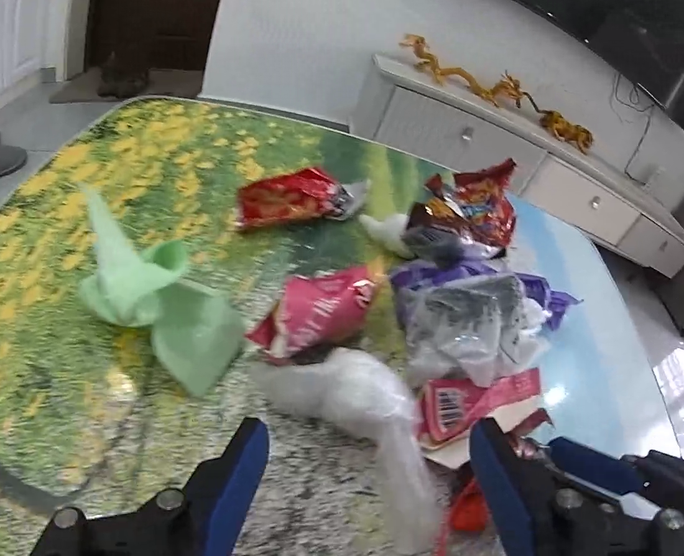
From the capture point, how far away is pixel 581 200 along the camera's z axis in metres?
1.28

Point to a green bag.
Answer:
(158,302)

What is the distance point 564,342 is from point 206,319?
0.828 feet

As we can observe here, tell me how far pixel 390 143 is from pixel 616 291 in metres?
0.94

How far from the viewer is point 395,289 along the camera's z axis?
8.63 inches

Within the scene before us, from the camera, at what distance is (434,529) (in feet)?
0.43

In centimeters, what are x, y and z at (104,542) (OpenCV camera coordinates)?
(-5.4, 5.5, 5.6)

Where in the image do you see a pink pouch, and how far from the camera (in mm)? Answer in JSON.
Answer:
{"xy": [323, 308], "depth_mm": 169}

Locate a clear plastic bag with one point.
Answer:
(370,395)

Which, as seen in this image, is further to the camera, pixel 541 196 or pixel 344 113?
pixel 344 113

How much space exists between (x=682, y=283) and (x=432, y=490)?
7.264 feet

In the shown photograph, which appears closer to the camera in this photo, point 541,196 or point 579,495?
point 579,495

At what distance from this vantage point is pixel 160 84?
5.023 ft

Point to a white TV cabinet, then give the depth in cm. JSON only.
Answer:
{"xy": [531, 153], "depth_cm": 115.5}

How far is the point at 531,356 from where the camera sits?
6.70 inches

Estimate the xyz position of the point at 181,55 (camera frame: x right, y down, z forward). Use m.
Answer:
(-0.867, -1.210, 1.669)

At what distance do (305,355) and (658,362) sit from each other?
168.8 centimetres

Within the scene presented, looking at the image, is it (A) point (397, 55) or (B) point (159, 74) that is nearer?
(A) point (397, 55)

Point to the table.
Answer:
(34, 339)

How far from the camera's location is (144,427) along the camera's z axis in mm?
138

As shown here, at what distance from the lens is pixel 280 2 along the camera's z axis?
108.0cm

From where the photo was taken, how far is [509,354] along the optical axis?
0.544 ft
